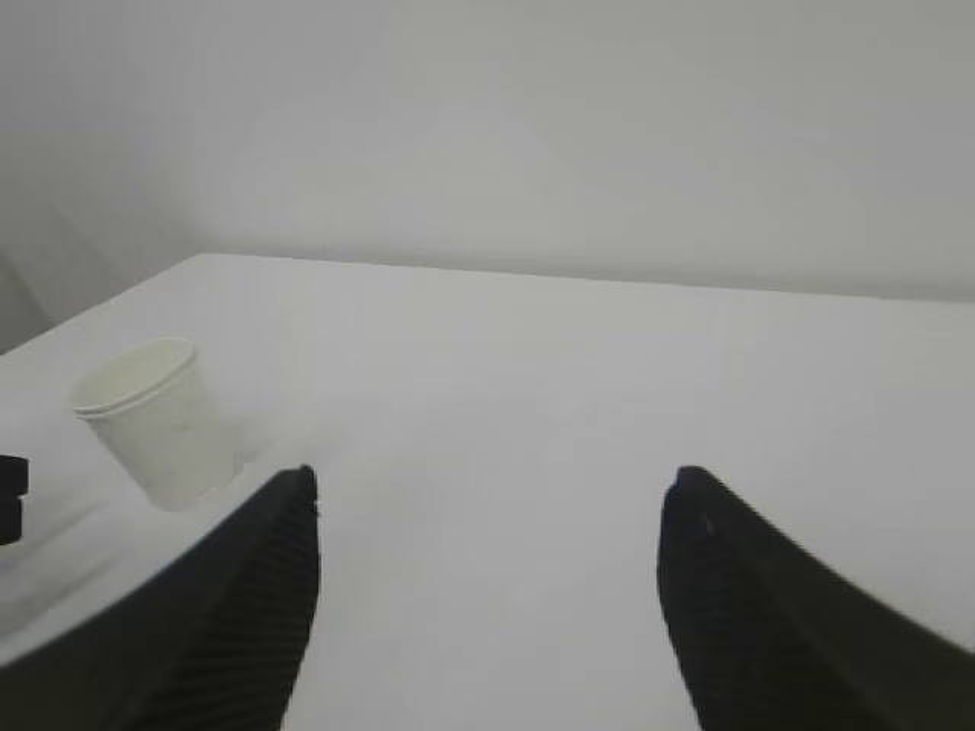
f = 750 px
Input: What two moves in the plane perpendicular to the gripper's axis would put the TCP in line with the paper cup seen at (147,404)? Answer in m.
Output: Move 0.176 m left and 0.126 m down.
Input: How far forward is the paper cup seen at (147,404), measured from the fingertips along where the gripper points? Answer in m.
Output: 0.257 m ahead.
